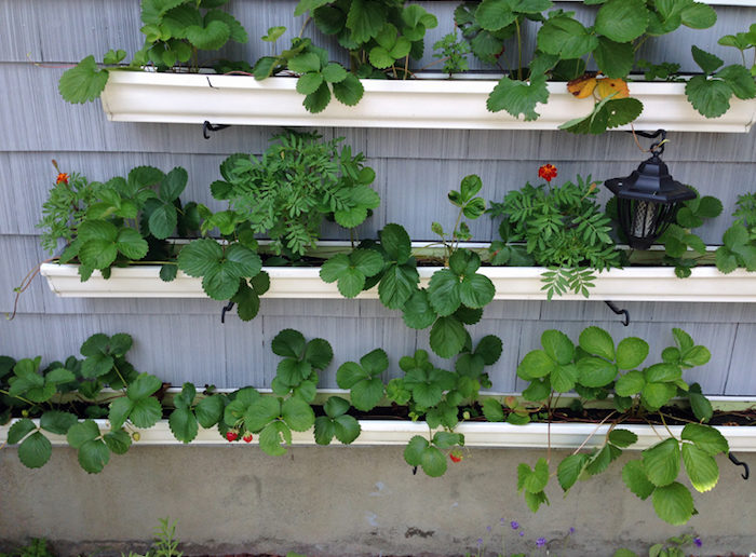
the depth at point (365, 36)?
approximately 1.42 m
Determine whether the black lantern is positioned farther from the camera than the strawberry plant located at (630, 401). True or false?
false
Find the depth of point (405, 351).
approximately 1.76 m
How far does the camera sit from point (459, 137)?
approximately 1.60 m
So how far away from us is point (606, 106) in this picture?
approximately 1.39 m
how far is the strawberry plant located at (630, 401) from the black lantern located at (648, 198) in real life
approximately 0.48 m
